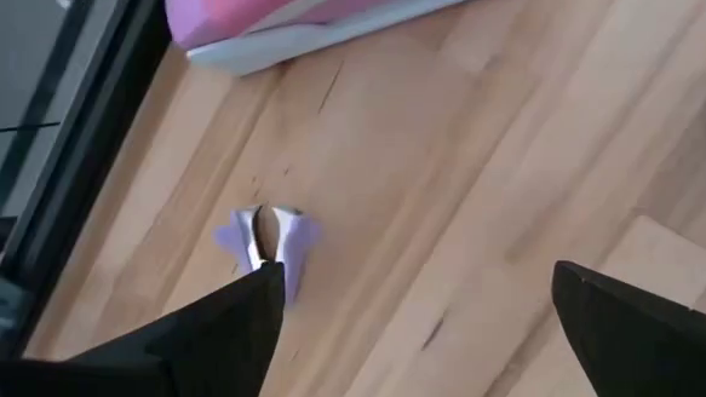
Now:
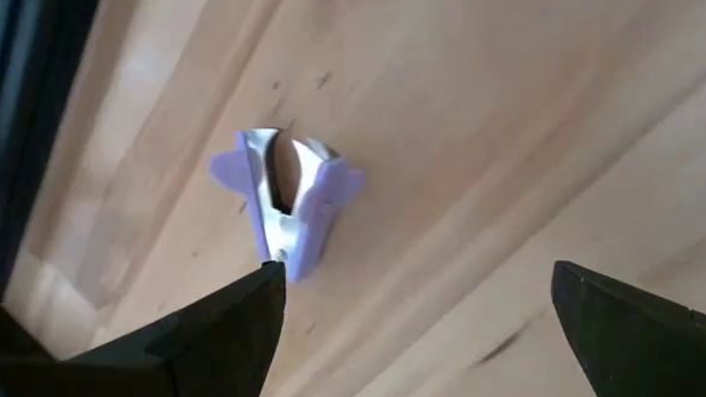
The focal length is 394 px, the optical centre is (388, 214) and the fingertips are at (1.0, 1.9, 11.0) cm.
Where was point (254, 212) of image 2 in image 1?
[246, 264]
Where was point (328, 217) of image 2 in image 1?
[301, 257]
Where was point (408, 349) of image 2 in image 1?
[372, 350]
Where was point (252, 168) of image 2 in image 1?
[243, 234]
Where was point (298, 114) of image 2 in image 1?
[271, 195]
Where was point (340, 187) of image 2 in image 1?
[308, 233]
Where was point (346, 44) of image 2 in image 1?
[303, 147]
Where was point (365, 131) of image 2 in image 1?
[319, 197]
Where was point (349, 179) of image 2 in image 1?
[313, 228]
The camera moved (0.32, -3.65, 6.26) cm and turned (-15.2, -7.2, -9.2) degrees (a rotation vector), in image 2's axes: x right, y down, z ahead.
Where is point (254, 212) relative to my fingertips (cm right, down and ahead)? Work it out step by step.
In image 1: (246, 264)
Lens distortion: small
Corrected for the turn = (246, 264) rotated by (15.2, 7.2, 9.2) degrees = (301, 140)
Disparity in y = 140 - 212 = -72 px
Pixels from centre = 140 - 214 = -74 px
Depth = (focal length * move down - pixels from centre * move ahead) / disparity = (394 * (-3.65) - (-74) * 6.26) / (-72) = (-1438.1 - (-463.24)) / (-72) = -974.86 / (-72) = 13.5 cm
Right of the camera = (x - centre x) * depth / focal length = (254 - 388) * 13.5 / 394 = -4.6 cm
Down from the camera = (y - centre y) * depth / focal length = (212 - 214) * 13.5 / 394 = -0.1 cm
From the fingertips = (right, down, depth) - fingertips = (-4.6, -0.1, 13.5) - (1.0, 1.9, 11.0) = (-5.6, -2.0, 2.5) cm
Between the fingers? no
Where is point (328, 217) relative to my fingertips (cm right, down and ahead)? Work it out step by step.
In image 1: (301, 257)
Lens distortion: small
Corrected for the turn = (301, 257) rotated by (15.2, 7.2, 9.2) degrees = (354, 142)
Disparity in y = 142 - 217 = -75 px
Pixels from centre = 142 - 214 = -72 px
Depth = (focal length * move down - pixels from centre * move ahead) / disparity = (394 * (-3.65) - (-72) * 6.26) / (-75) = (-1438.1 - (-450.72)) / (-75) = -987.38 / (-75) = 13.2 cm
Right of the camera = (x - centre x) * depth / focal length = (328 - 388) * 13.2 / 394 = -2.0 cm
Down from the camera = (y - centre y) * depth / focal length = (217 - 214) * 13.2 / 394 = 0.1 cm
From the fingertips = (right, down, depth) - fingertips = (-2.0, 0.1, 13.2) - (1.0, 1.9, 11.0) = (-3.0, -1.8, 2.2) cm
Between the fingers? no
